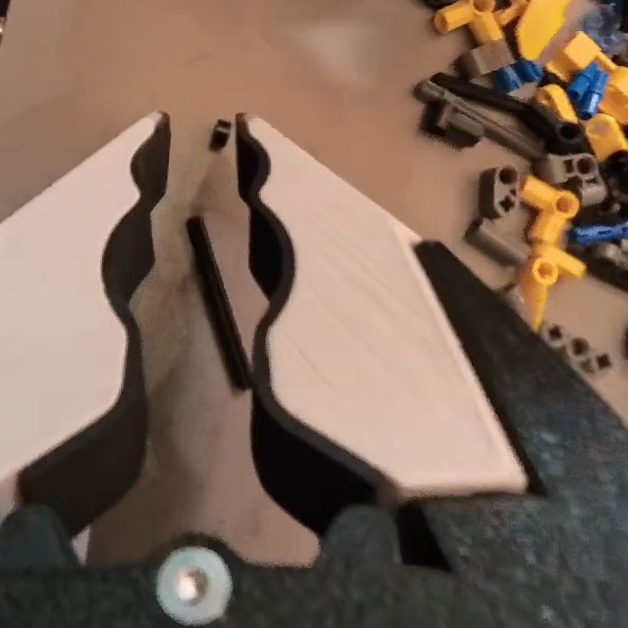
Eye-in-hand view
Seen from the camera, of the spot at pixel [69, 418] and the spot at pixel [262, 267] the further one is the spot at pixel [262, 267].
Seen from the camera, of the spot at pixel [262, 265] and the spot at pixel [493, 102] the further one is the spot at pixel [493, 102].
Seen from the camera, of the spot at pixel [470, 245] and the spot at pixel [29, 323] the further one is the spot at pixel [470, 245].
